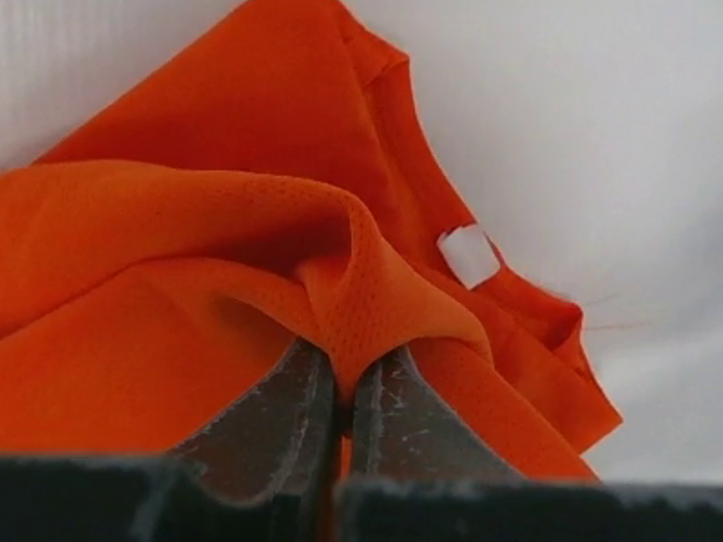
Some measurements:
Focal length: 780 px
distance between the white neck label at (466, 254) and the surface at (473, 17): 86 mm
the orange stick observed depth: orange stick not visible
cloth (x, y): (169, 281)
